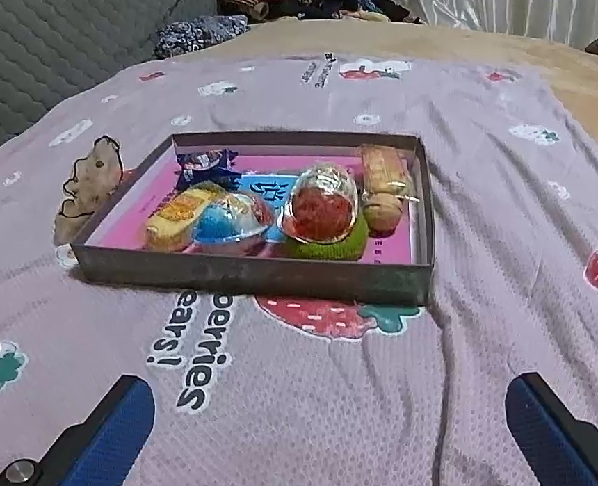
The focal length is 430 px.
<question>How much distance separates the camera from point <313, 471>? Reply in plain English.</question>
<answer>From where the picture was taken, point <313, 471> is about 0.192 metres away.</answer>
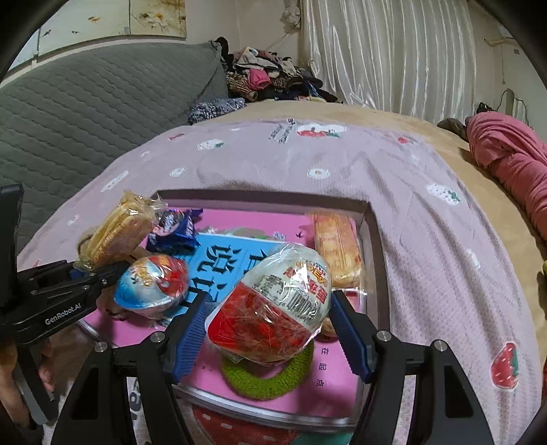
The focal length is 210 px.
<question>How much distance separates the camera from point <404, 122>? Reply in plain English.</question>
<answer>From where the picture was taken, point <404, 122> is about 0.777 metres away.</answer>
